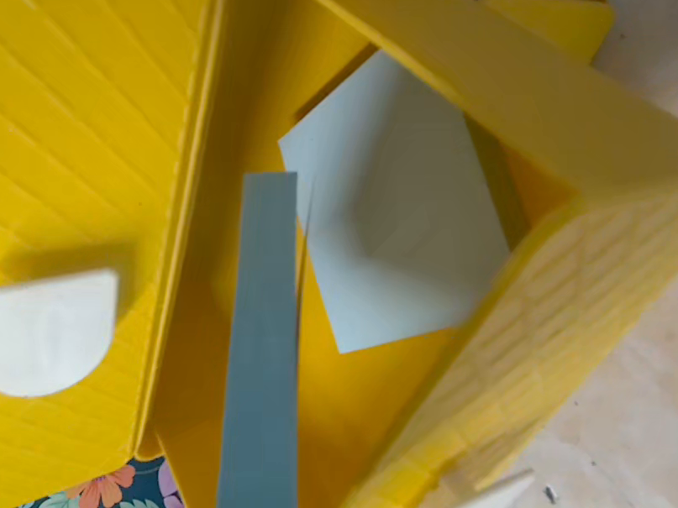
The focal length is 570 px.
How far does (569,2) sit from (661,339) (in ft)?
0.365

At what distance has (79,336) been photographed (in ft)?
0.463

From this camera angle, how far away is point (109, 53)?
4.38 inches

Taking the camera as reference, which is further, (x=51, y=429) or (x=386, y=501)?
(x=51, y=429)

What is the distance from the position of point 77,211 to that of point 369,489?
88 millimetres

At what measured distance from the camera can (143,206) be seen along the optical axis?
0.463 feet

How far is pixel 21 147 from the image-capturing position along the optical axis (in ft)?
0.364

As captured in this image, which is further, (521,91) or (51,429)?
(51,429)

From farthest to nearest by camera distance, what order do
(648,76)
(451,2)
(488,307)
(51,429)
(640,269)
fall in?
(648,76) > (51,429) > (451,2) > (640,269) > (488,307)

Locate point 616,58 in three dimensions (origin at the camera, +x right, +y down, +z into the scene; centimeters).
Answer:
(9.3, -6.4, 21.5)

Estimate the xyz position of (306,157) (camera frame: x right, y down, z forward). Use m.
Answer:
(-0.012, -0.031, 0.195)

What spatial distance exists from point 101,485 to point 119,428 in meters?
0.564

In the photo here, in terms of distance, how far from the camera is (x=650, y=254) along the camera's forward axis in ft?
0.370

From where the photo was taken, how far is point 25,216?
0.397 feet

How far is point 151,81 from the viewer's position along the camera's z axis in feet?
0.399

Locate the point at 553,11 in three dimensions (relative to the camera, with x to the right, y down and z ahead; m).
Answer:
(0.062, -0.068, 0.183)

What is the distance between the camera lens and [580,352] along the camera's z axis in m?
0.128

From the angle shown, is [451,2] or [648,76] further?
[648,76]

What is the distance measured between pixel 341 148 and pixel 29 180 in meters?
0.096

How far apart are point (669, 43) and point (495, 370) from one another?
149 millimetres

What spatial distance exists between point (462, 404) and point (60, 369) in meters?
0.103

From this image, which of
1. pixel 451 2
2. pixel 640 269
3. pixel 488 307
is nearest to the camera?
pixel 488 307

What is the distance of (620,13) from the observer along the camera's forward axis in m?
0.212
